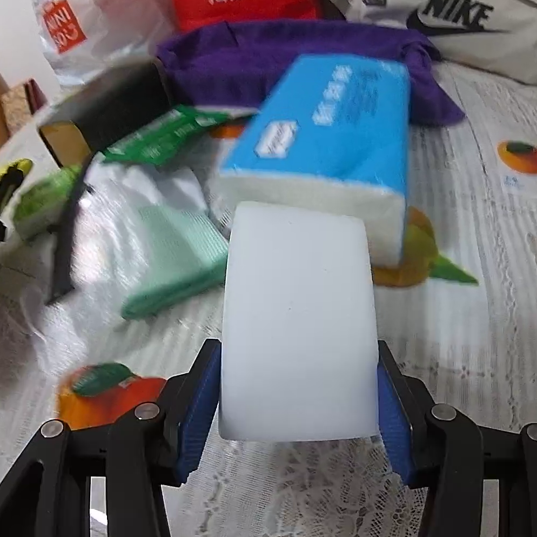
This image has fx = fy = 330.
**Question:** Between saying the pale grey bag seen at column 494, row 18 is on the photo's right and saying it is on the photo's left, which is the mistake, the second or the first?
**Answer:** The second

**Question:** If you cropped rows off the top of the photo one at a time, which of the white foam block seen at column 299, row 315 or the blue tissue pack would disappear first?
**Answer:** The blue tissue pack

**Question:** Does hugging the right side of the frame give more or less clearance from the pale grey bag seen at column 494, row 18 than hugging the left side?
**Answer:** Less

